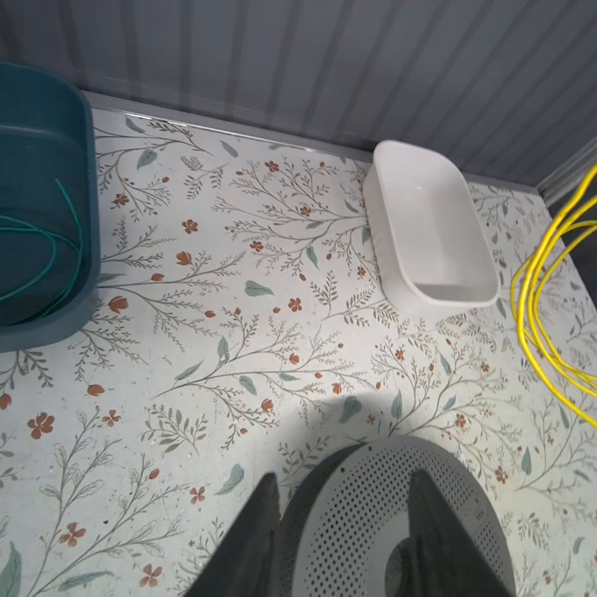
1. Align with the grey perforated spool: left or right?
right
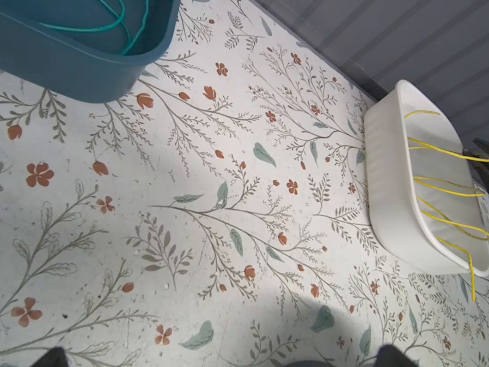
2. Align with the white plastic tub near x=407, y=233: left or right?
right
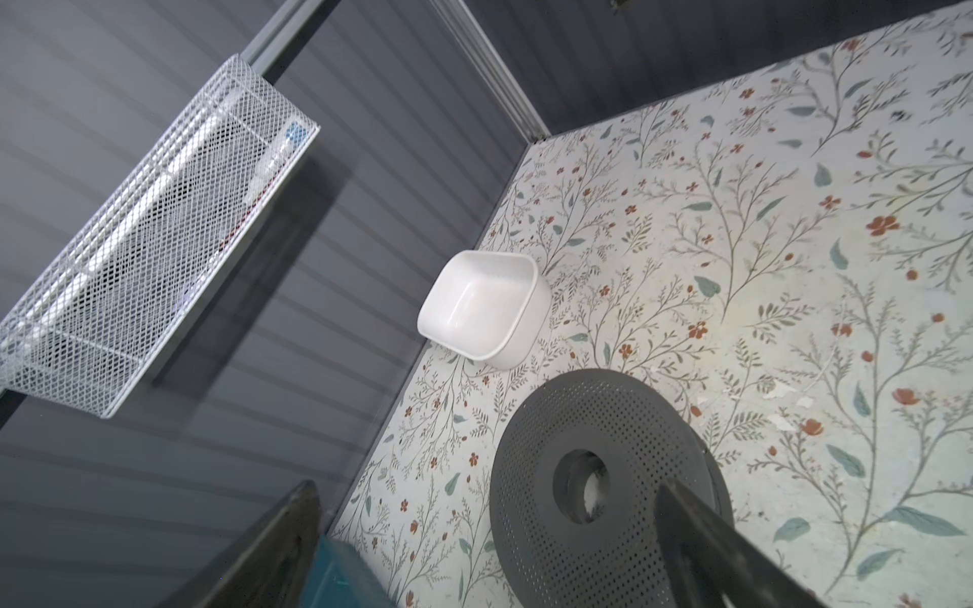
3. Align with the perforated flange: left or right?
right
